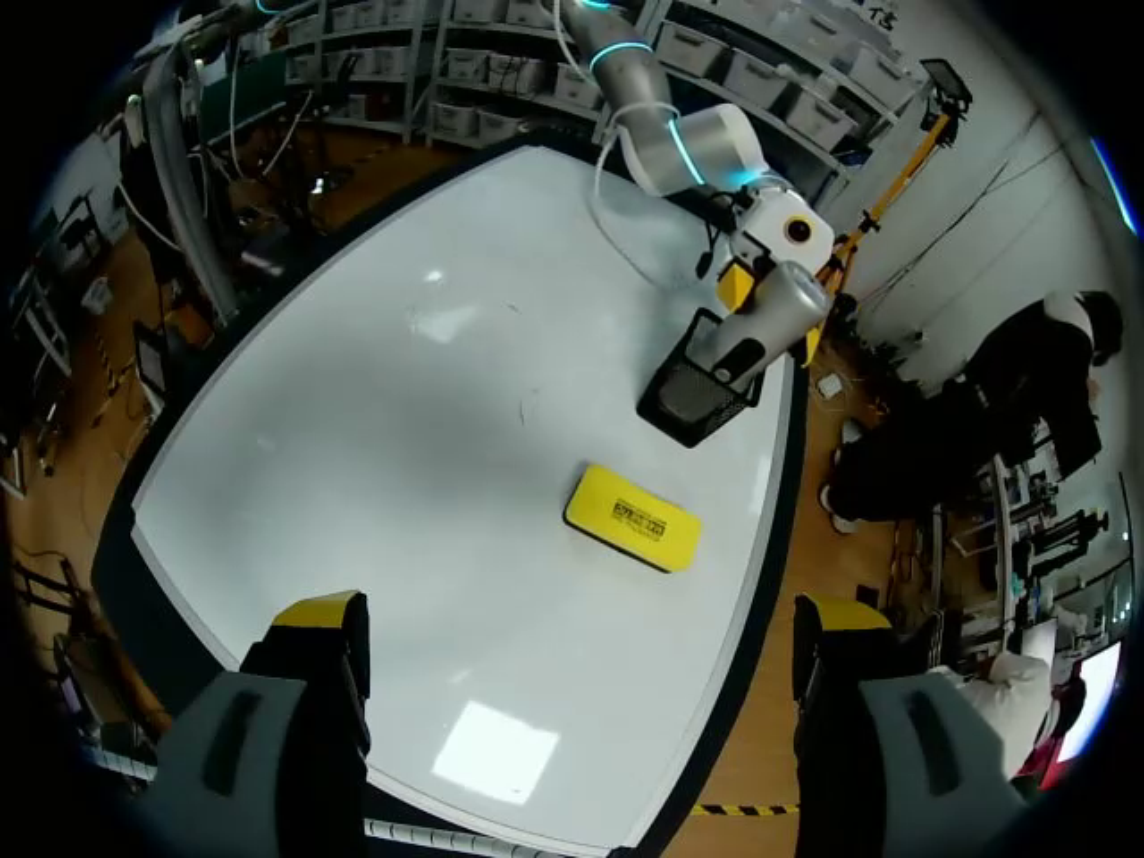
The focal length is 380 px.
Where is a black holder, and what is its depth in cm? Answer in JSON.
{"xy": [685, 401], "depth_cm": 31.5}
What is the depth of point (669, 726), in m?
0.243
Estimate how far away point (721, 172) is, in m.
0.359
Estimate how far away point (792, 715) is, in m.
0.984
